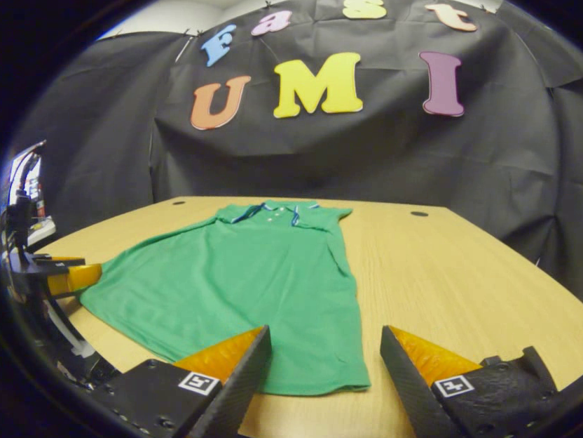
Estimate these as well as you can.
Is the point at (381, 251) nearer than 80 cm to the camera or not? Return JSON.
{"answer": true}
